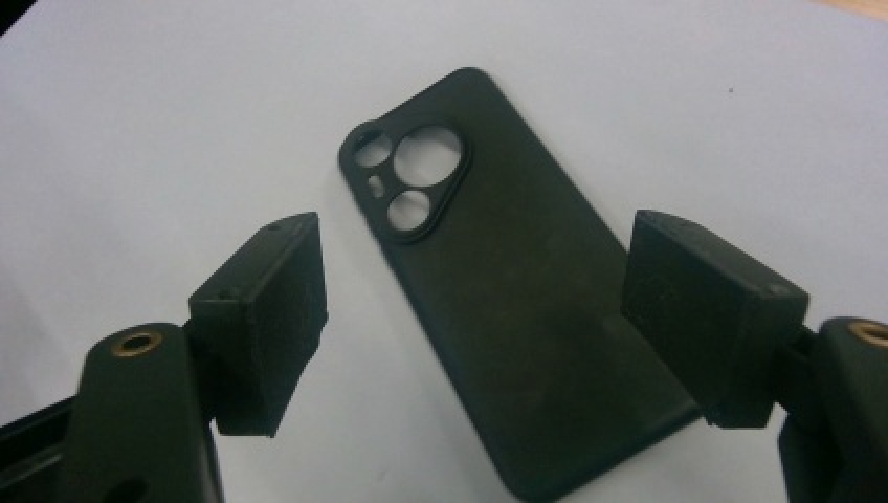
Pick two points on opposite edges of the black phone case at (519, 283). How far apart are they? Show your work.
Physical span ~ 16.4 cm
Opposite edges: (419, 92), (614, 463)
Span in pixels = sqrt((614 - 419)**2 + (463 - 92)**2) = 419 px
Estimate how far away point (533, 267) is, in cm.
16.5
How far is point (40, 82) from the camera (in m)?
0.294
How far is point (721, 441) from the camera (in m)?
0.142
